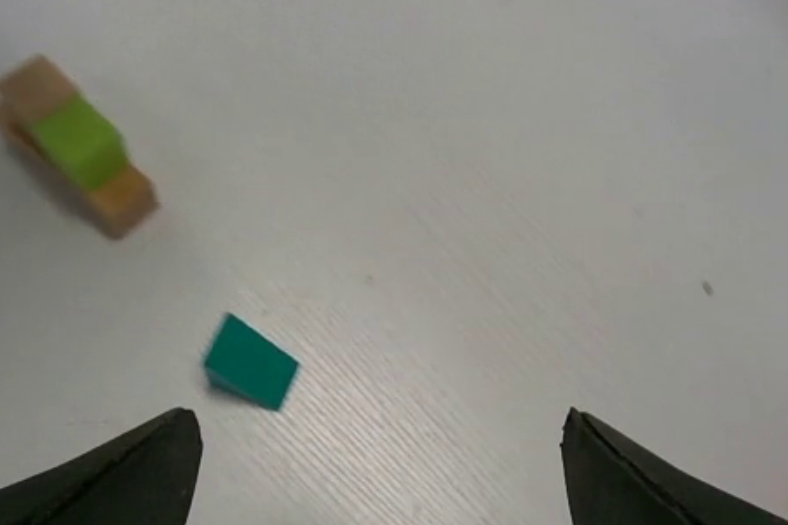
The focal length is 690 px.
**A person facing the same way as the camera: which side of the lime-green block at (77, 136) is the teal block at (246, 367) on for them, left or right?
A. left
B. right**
B

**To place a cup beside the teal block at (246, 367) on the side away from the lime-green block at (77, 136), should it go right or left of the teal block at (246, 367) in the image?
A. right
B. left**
A

